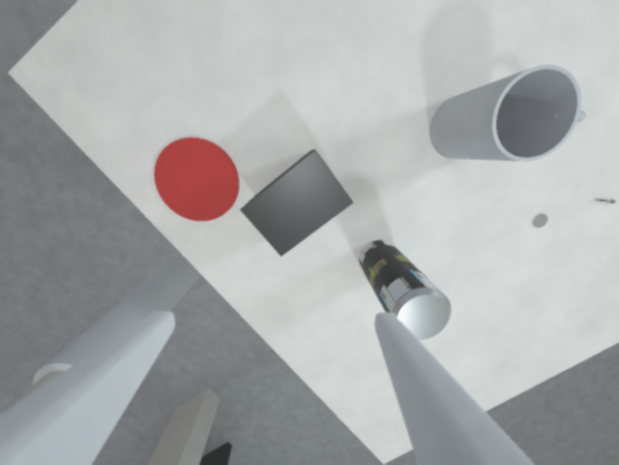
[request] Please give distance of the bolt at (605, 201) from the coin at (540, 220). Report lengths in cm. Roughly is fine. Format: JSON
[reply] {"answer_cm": 8}
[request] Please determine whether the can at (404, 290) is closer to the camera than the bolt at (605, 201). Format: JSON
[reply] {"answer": true}
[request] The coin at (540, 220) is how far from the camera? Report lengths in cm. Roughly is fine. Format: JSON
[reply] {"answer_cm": 34}
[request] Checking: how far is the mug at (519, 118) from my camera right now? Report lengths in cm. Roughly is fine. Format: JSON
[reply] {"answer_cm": 26}
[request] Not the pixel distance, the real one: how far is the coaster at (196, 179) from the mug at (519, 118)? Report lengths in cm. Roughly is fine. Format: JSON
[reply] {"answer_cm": 35}
